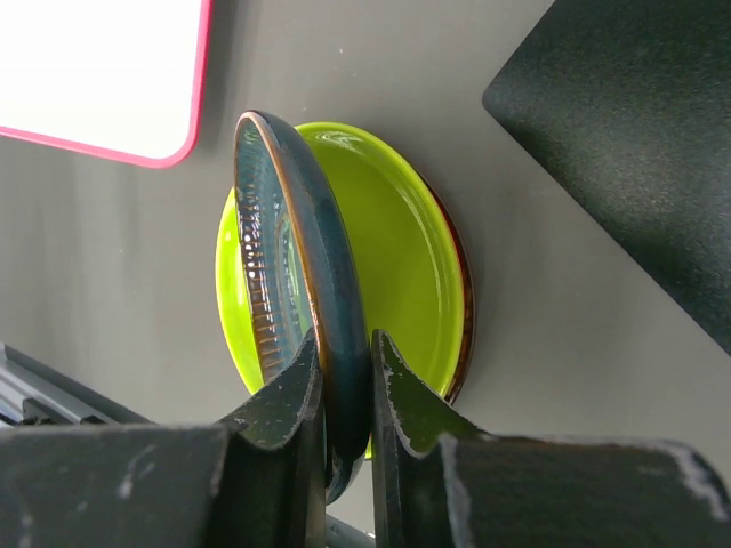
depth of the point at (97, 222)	15.7 inches
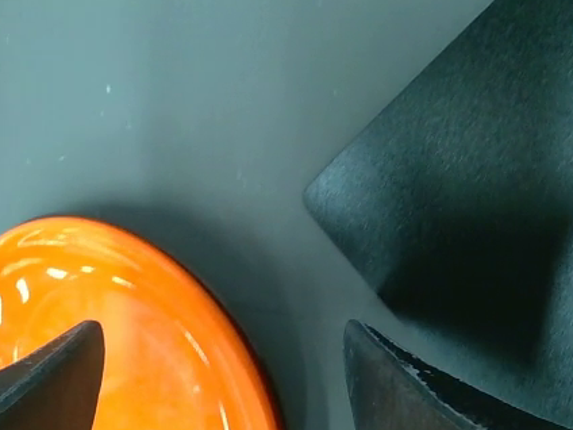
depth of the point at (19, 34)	7.8 inches
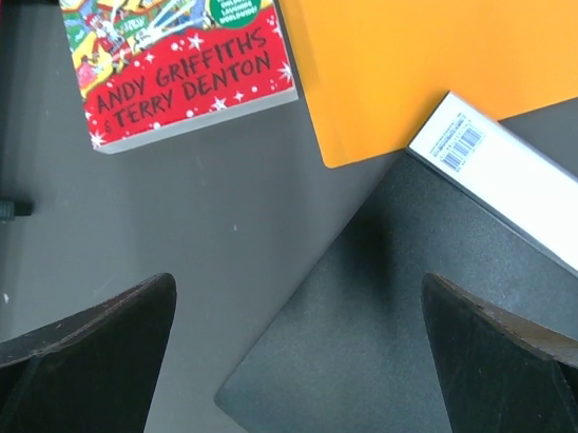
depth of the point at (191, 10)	9.8 inches
